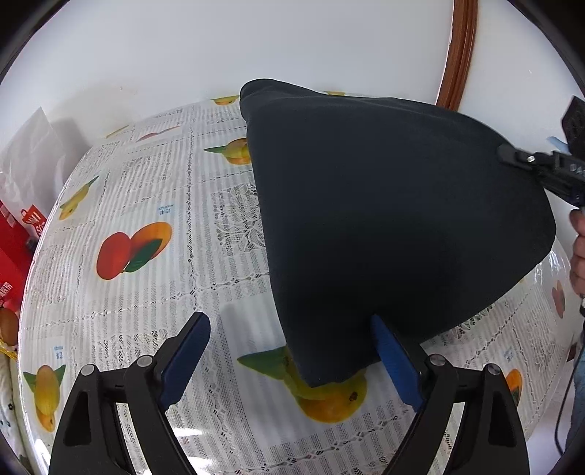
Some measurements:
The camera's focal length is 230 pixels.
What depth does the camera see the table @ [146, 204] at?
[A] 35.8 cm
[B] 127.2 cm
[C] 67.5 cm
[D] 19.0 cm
[D] 19.0 cm
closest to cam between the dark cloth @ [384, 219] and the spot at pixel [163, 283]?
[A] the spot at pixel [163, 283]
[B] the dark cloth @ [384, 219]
[B] the dark cloth @ [384, 219]
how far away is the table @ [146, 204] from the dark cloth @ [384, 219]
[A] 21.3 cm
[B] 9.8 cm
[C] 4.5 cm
[A] 21.3 cm
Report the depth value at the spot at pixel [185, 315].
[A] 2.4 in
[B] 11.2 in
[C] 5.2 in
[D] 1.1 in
[C] 5.2 in
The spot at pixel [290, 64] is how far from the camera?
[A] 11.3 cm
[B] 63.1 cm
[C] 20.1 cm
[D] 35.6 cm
[D] 35.6 cm
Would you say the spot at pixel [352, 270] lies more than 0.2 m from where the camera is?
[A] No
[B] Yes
[A] No
